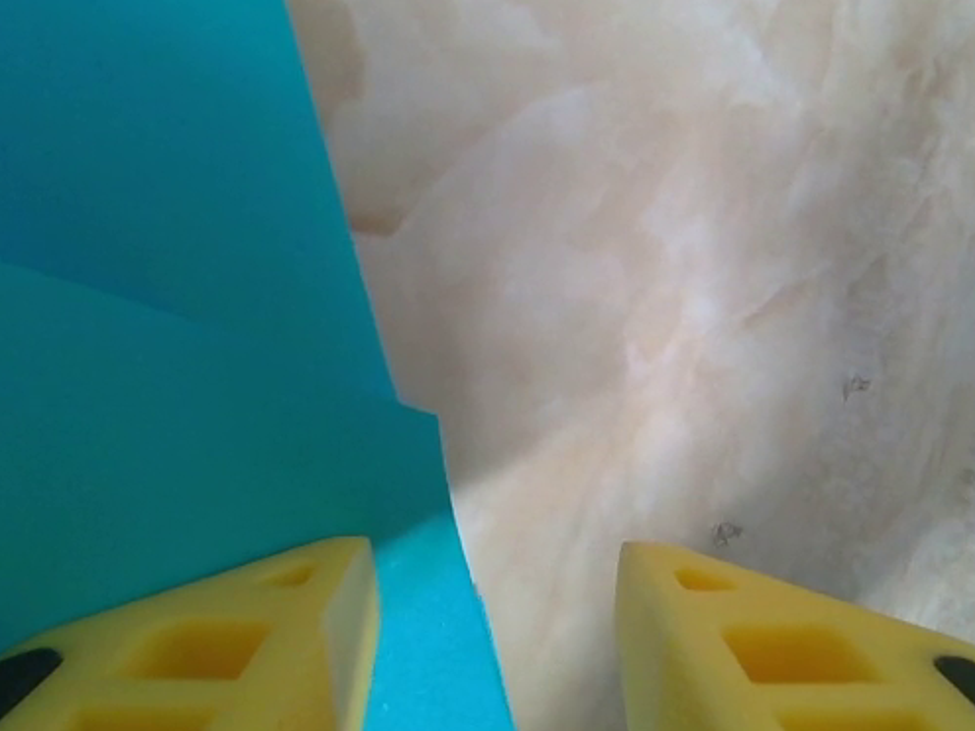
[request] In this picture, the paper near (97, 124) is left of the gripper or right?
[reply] left
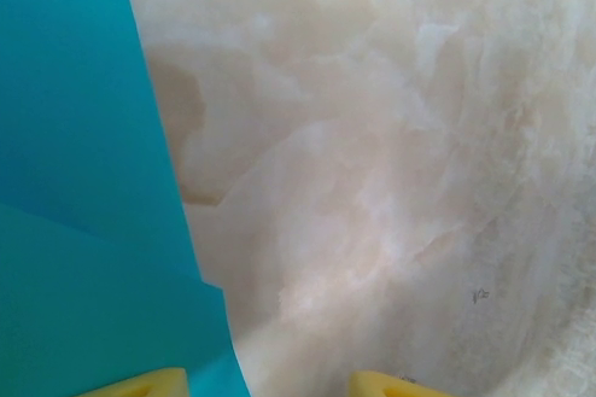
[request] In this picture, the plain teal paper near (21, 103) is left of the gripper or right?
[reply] left
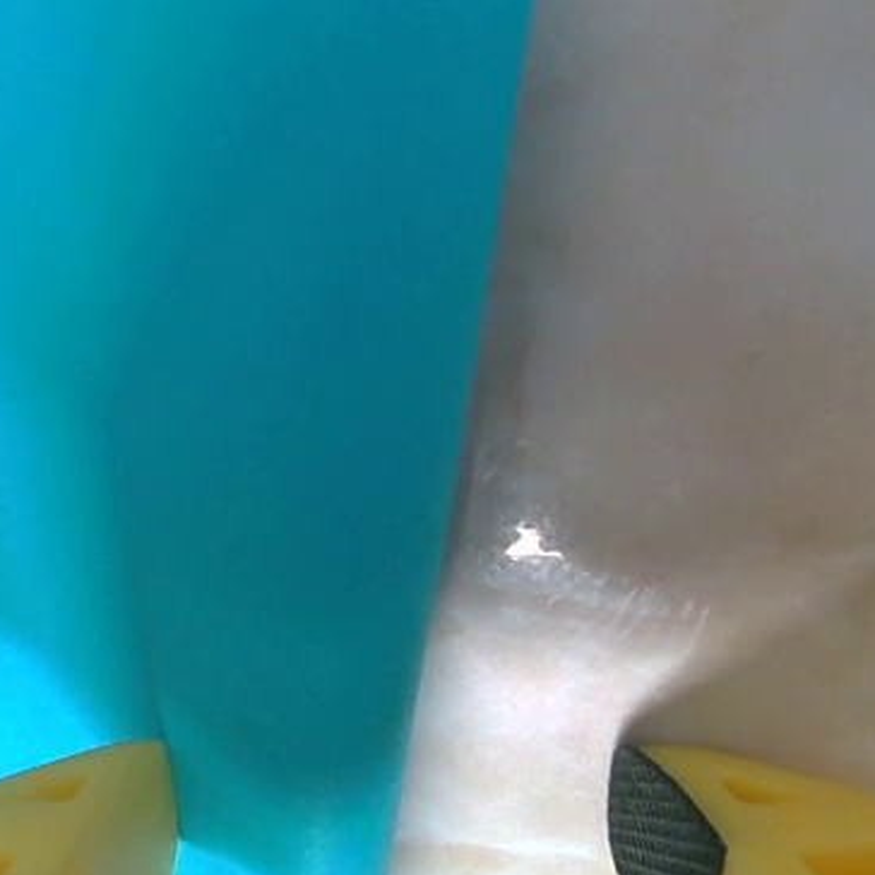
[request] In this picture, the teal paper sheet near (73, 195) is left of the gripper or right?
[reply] left
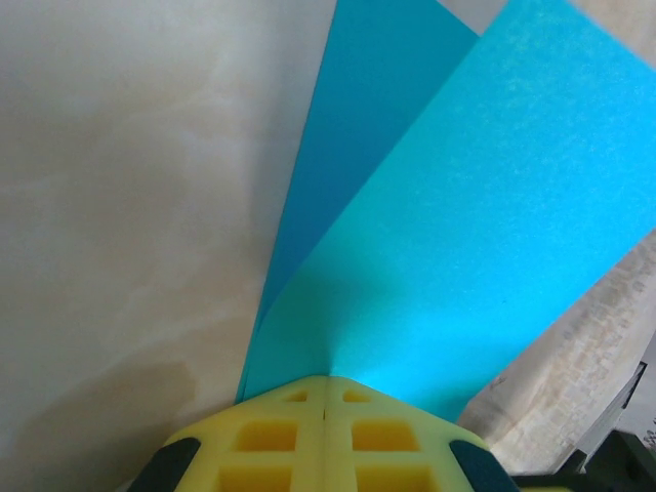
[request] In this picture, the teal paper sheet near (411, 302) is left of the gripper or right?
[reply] right
